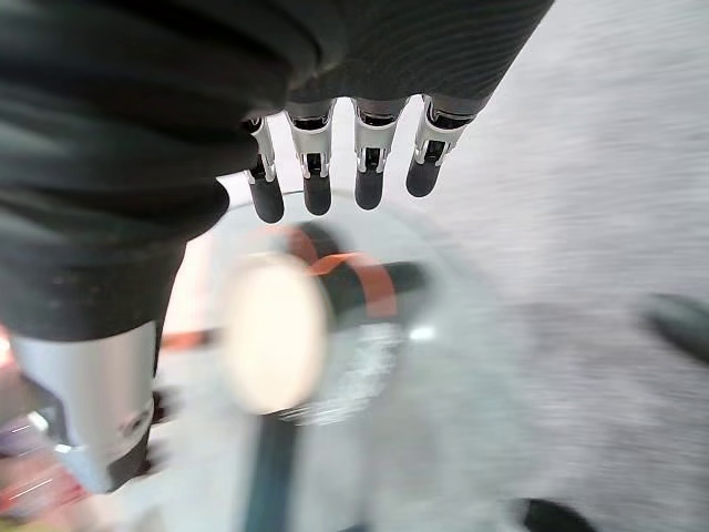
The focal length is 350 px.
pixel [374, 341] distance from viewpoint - 15.0 in.
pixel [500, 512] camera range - 24.8 in.
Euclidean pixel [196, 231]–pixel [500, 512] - 30.4 in.
